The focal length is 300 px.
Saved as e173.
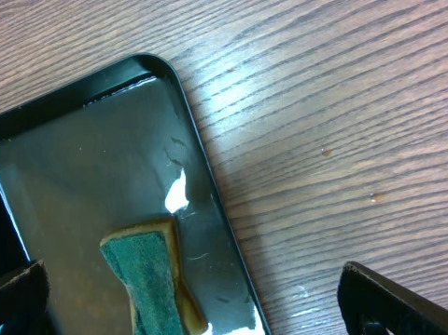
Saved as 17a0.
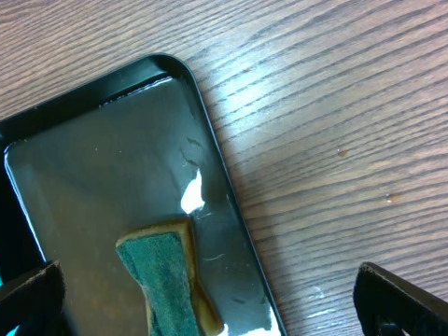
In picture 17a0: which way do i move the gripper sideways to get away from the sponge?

Right.

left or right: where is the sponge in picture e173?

Left.

